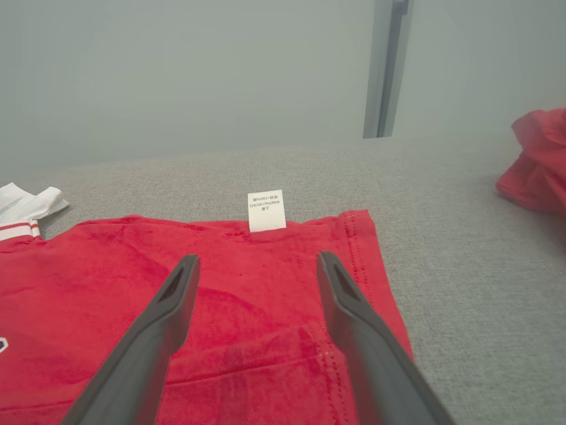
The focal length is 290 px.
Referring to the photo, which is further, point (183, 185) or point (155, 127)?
point (155, 127)

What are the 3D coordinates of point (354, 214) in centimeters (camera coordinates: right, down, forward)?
(4.6, 0.2, 19.5)

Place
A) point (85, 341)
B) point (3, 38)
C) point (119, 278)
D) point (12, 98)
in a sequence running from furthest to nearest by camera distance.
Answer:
point (12, 98)
point (3, 38)
point (119, 278)
point (85, 341)

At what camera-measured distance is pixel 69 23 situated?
526 millimetres

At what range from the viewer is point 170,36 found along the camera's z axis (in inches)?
21.66

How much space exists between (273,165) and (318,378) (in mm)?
234

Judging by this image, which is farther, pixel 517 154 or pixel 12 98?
pixel 12 98

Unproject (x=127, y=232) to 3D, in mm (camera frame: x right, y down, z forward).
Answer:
(-106, 14, 189)

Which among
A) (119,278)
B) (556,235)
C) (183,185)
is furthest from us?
(183,185)

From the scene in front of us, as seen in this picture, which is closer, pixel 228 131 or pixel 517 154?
pixel 517 154

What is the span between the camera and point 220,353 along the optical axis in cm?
12.9

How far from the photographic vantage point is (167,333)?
71 millimetres

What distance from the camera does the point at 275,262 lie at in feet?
0.589

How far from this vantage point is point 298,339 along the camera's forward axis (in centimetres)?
13.1

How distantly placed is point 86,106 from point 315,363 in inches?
28.43

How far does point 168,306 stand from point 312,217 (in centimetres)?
15.9

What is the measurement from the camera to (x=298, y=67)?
590mm

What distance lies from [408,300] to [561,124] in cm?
15.5

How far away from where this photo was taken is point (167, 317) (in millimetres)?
73

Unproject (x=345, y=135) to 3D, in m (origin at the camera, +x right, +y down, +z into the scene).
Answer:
(0.135, -0.166, 0.668)

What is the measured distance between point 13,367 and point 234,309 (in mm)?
117

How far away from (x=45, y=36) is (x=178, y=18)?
10.58 inches

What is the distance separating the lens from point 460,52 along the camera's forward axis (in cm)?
58.5
